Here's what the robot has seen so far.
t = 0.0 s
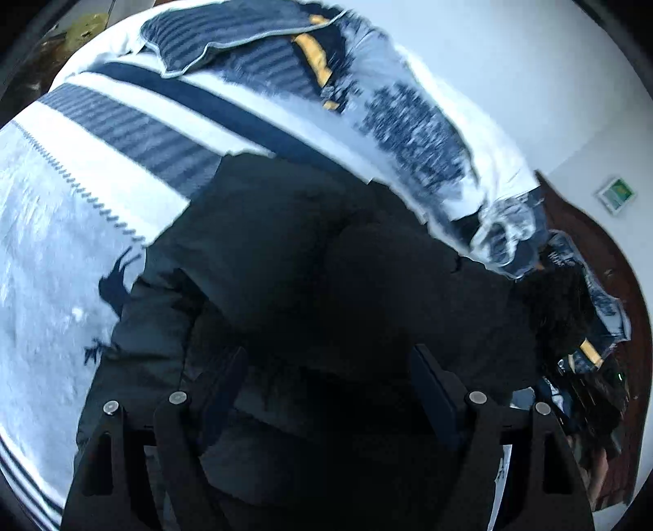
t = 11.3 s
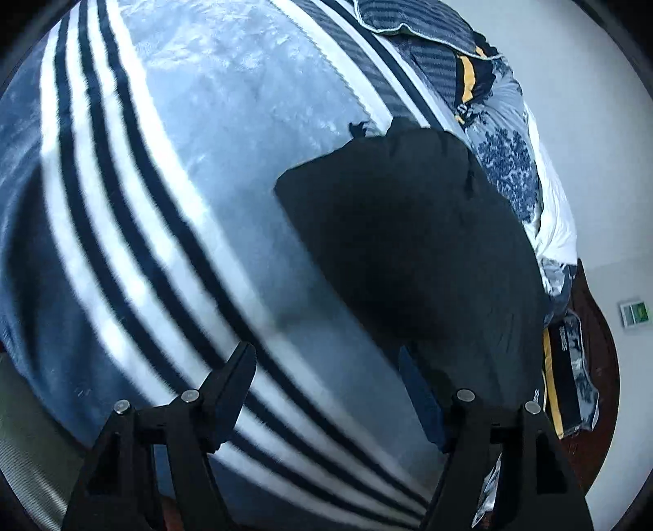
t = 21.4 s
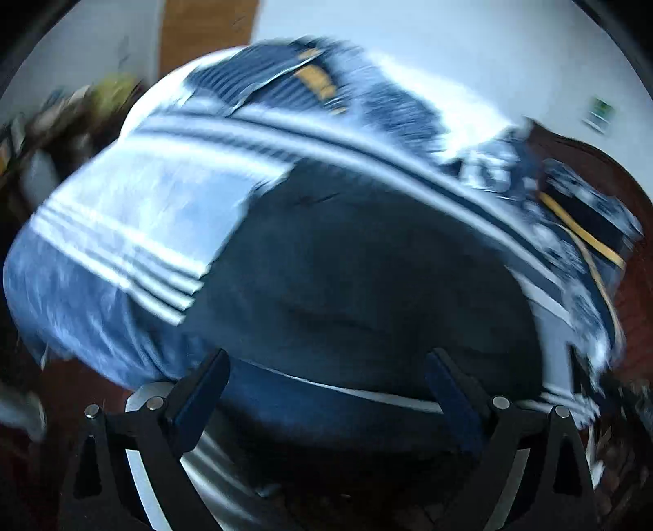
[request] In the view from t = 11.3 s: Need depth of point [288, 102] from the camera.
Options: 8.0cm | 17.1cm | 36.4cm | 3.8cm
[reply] 17.1cm
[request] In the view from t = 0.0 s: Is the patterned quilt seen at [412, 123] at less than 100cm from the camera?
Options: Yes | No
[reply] Yes
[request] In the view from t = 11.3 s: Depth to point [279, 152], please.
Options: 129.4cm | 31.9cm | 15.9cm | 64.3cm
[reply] 15.9cm
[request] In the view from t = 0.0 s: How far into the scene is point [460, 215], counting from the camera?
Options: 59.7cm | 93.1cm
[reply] 59.7cm
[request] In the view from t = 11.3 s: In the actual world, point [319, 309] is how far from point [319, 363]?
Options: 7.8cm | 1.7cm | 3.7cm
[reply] 3.7cm
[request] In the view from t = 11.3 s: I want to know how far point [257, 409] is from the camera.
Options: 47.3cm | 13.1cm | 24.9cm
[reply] 13.1cm
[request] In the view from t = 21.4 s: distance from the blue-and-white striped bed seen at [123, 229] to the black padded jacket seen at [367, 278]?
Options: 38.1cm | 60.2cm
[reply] 38.1cm
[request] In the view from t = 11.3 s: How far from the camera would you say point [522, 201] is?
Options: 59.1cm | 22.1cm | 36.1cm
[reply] 59.1cm
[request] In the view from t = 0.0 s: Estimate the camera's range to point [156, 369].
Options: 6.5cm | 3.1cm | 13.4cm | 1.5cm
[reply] 13.4cm
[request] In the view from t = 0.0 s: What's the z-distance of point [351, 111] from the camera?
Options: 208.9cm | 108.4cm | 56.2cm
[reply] 56.2cm
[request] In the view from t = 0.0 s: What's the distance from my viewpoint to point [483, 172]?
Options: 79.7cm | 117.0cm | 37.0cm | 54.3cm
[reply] 54.3cm
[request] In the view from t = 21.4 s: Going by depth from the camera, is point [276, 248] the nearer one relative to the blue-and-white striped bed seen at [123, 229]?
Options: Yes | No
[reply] Yes
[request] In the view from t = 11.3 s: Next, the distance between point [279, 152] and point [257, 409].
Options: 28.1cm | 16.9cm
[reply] 16.9cm
